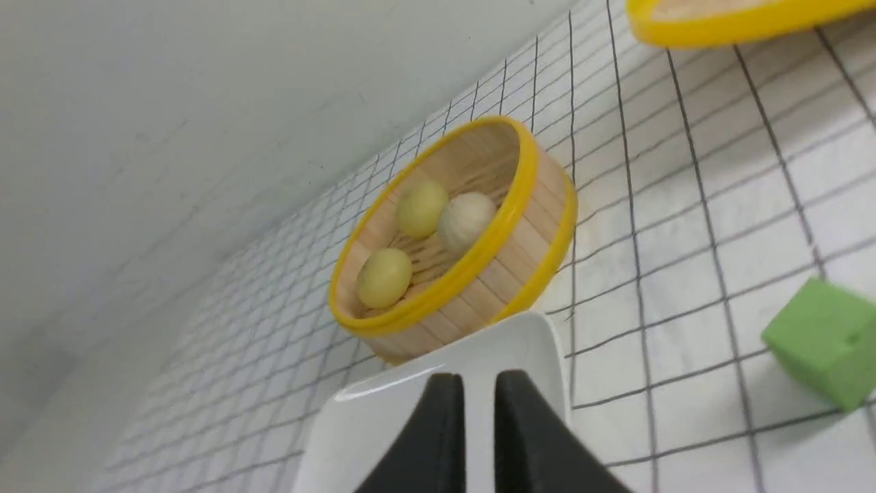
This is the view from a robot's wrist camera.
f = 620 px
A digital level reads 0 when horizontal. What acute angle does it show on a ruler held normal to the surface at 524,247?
3°
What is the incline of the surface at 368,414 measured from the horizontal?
8°
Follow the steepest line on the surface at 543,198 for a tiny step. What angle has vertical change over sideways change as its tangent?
88°
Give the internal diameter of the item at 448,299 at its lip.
202 millimeters
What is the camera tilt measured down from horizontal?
27°
